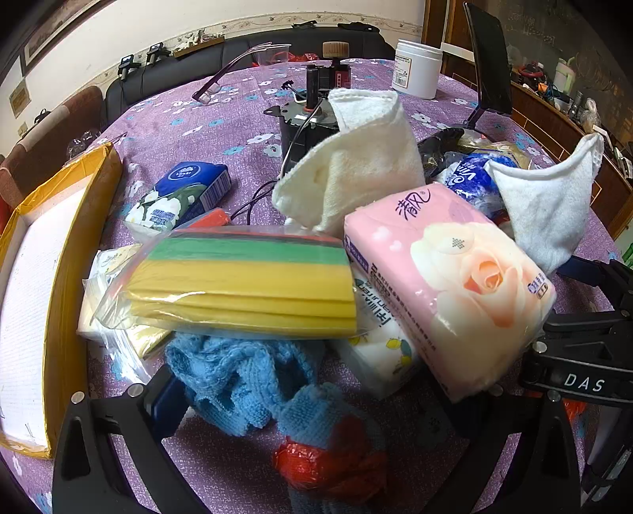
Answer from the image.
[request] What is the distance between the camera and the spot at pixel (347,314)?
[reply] roughly 7.2 cm
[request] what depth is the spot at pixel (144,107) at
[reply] roughly 38.1 cm
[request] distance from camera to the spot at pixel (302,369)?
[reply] roughly 7.6 cm
